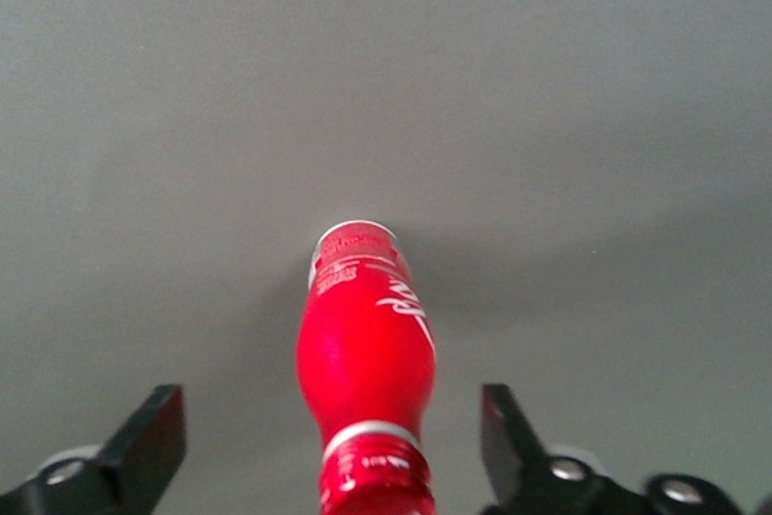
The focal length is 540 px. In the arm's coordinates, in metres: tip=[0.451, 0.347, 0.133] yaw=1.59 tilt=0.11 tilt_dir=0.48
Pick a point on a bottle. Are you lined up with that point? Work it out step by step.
Bottle: at (367, 358)
Where the gripper would land: (327, 370)
Error right in the picture ~ 0.012 m
Error up in the picture ~ 0.004 m
Picture right, in the arm's axes = (cos(yaw), sin(yaw)) = (cos(1.59), sin(1.59)) = (-0.019, 1.000)
Picture up, in the arm's axes = (-sin(yaw), cos(yaw)) = (-1.000, -0.019)
Move = error right * picture right + error up * picture up = 0.012 * (-0.019, 1.000) + 0.004 * (-1.000, -0.019) = (-0.004, 0.012) m
Goal = tip + move = (0.451, 0.347) + (-0.004, 0.012) = (0.447, 0.359) m
Distance to move = sqrt((-0.004)**2 + 0.012**2) = 0.013 m
Lined up (within 0.02 m)? 0.013 < 0.02, so yes
